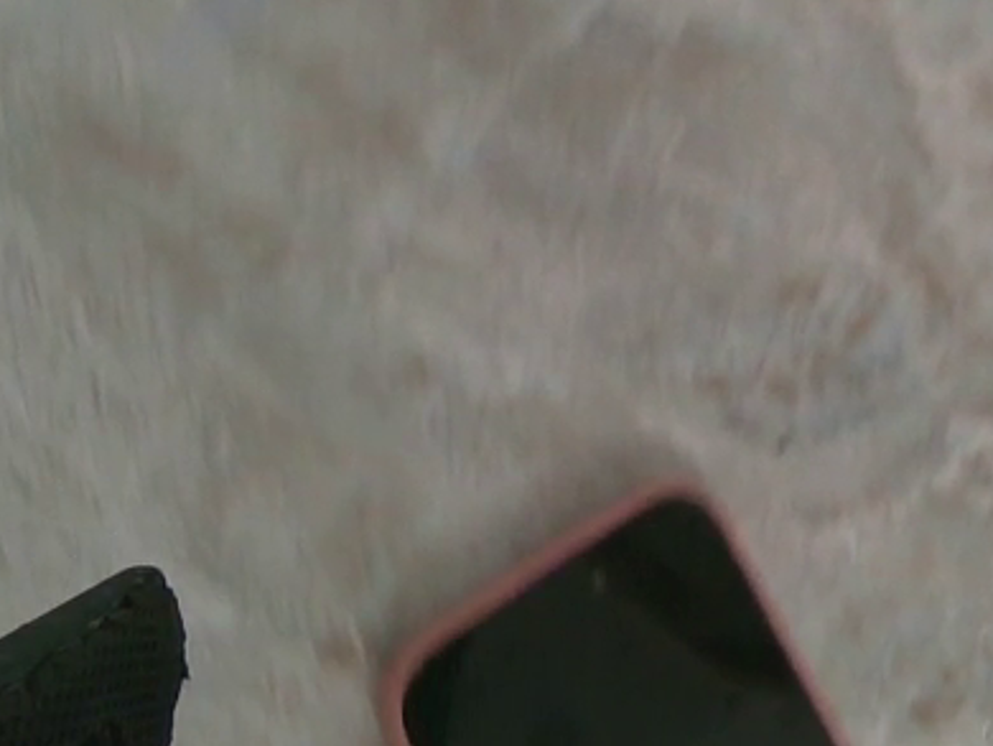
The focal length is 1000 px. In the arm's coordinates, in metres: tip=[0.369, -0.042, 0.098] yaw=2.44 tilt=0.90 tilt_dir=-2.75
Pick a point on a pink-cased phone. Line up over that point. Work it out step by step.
Pink-cased phone: at (479, 604)
Going straight down, the gripper lands at: (387, 601)
Gap right in the picture ≈ 0.013 m
Gap up in the picture ≈ 0.000 m
Picture right, in the arm's axes = (cos(yaw), sin(yaw)) = (cos(2.44), sin(2.44)) = (-0.764, 0.645)
Picture up, in the arm's axes = (-sin(yaw), cos(yaw)) = (-0.645, -0.764)
Move = gap right · picture right + gap up · picture up = 0.013 · (-0.764, 0.645) + 0.000 · (-0.645, -0.764) = (-0.010, 0.008) m
Target = tip + move = (0.369, -0.042) + (-0.010, 0.008) = (0.359, -0.034) m
Distance to move = √((-0.010)² + 0.008²) = 0.013 m
Lined up before the move (within 0.02 m)? 0.013 < 0.02, so yes
